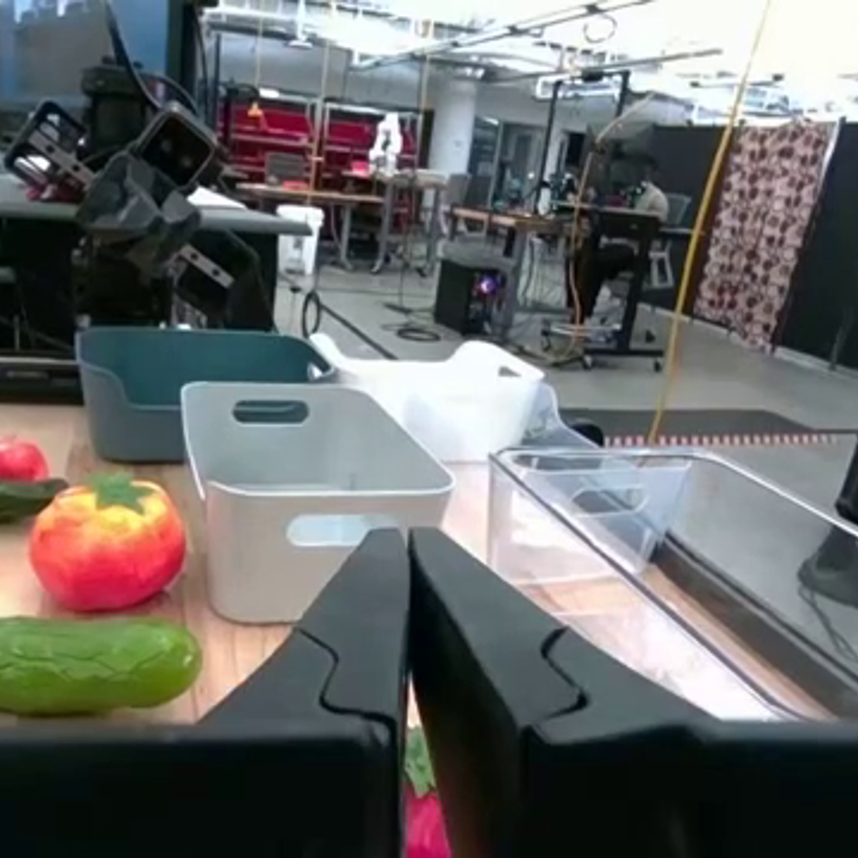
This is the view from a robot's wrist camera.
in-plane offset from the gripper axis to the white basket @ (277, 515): 1.5 in to the left; 4.8 in down
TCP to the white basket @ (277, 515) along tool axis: 10.1 in
